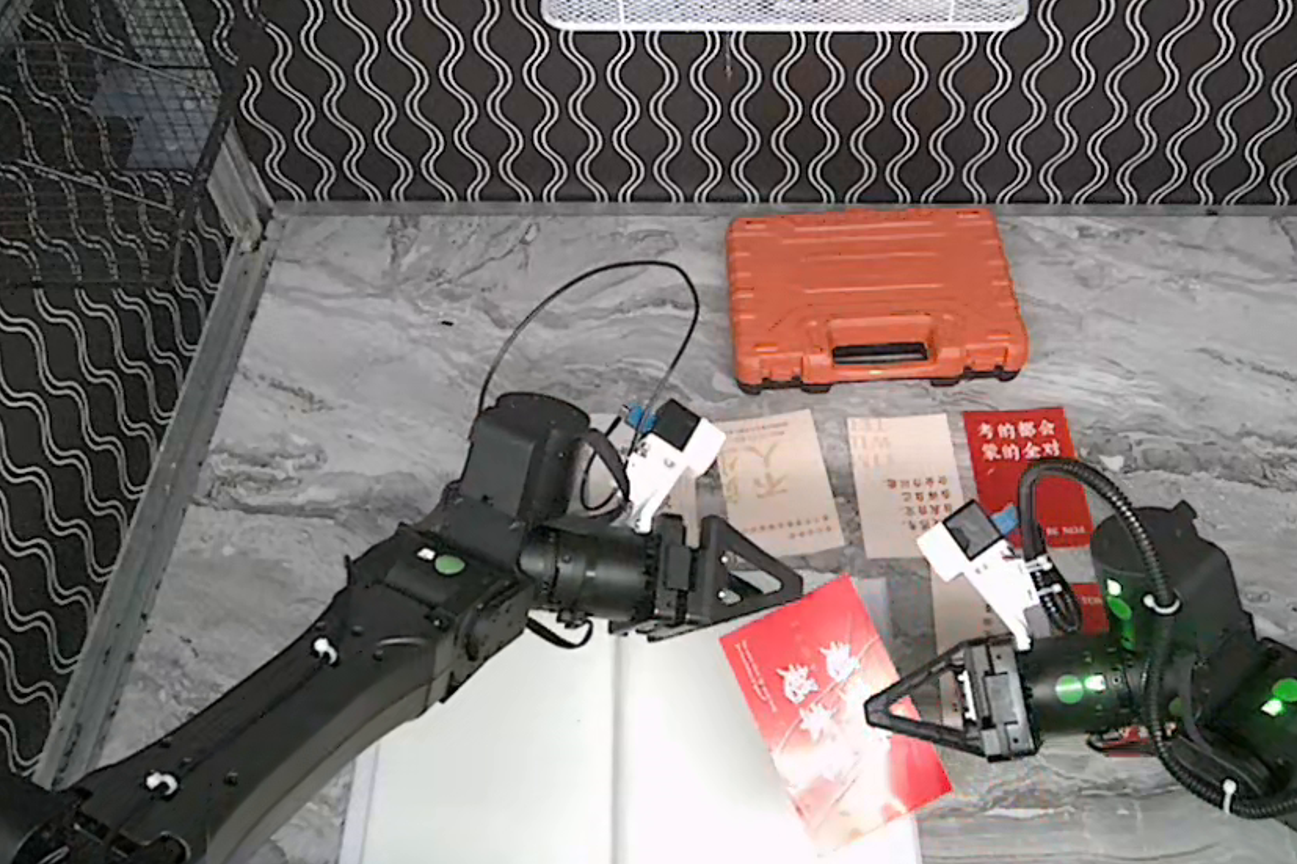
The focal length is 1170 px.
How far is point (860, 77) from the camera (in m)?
1.159
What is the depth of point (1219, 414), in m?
1.073
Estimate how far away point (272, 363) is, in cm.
110.9
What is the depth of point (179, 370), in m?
1.145
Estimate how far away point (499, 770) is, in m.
0.946
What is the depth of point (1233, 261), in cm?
119.3
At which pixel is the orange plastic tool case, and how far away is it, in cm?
(842, 301), 110.4 cm
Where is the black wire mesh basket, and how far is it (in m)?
(77, 129), 0.958 m
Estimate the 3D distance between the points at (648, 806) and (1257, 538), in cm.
55.2
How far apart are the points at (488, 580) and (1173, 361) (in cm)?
74.6
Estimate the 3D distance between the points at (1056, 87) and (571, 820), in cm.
80.4
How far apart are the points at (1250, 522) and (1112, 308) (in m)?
0.249
